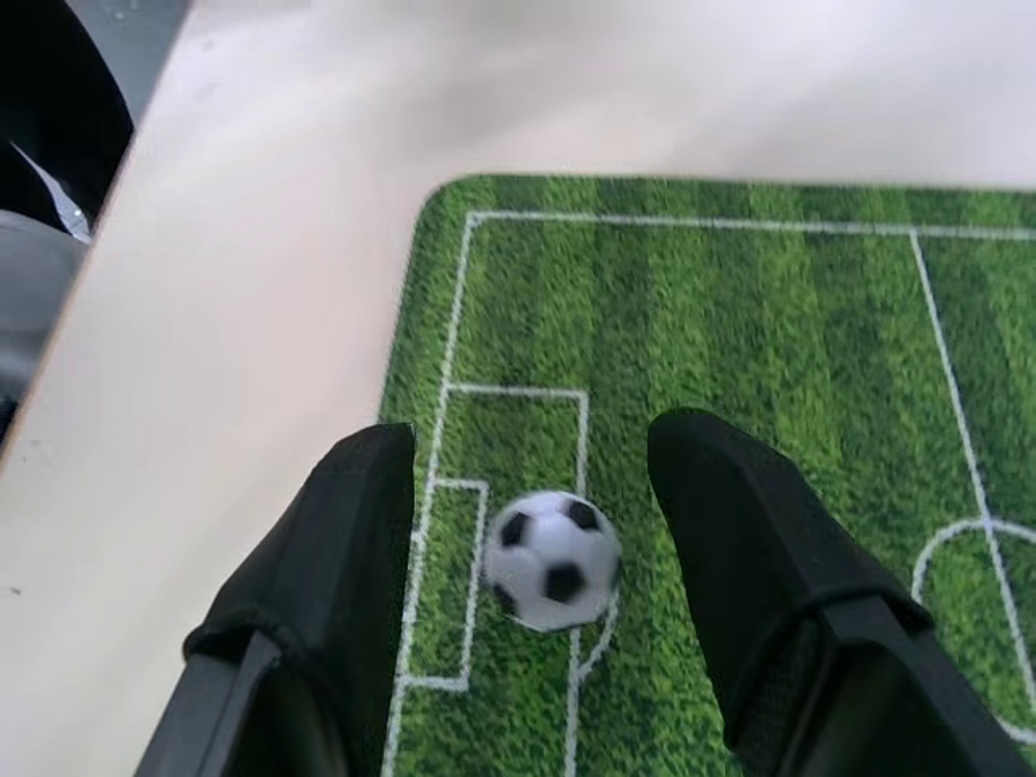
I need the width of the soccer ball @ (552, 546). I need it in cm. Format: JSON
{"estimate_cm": 2.2}
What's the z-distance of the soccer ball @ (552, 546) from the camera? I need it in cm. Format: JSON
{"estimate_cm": 10.1}
